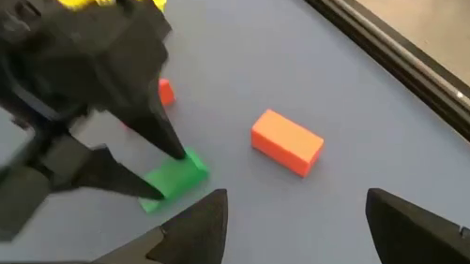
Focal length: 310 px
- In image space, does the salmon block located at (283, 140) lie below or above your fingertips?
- above
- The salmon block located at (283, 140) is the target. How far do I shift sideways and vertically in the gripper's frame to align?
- right 0.1 in, down 1.2 in
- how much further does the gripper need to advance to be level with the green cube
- 5.6 in
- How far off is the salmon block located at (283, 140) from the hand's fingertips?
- 6.2 in
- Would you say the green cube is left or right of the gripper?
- left
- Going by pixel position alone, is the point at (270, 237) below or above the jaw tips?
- below
